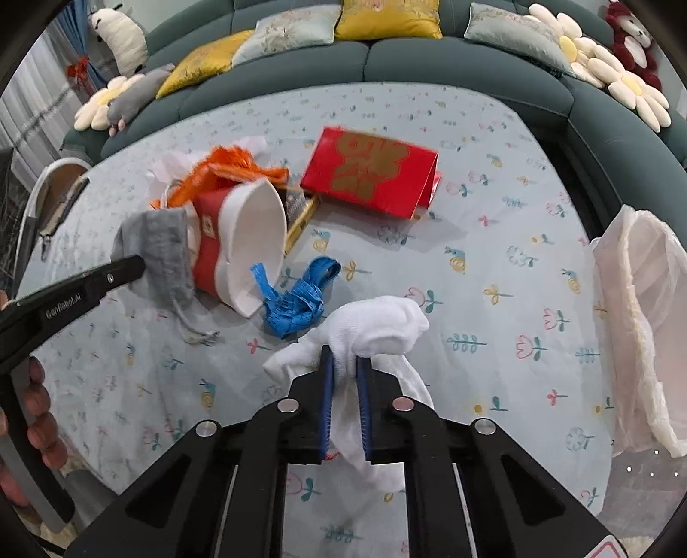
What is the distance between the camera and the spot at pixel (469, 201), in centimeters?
approx. 19.0 cm

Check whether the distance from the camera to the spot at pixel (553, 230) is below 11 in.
yes

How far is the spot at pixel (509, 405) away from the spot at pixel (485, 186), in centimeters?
approx. 17.4 cm

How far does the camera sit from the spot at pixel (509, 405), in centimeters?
approx. 12.1 cm

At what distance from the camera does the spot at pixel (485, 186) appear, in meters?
approx. 0.195 m

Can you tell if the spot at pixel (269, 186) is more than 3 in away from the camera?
yes

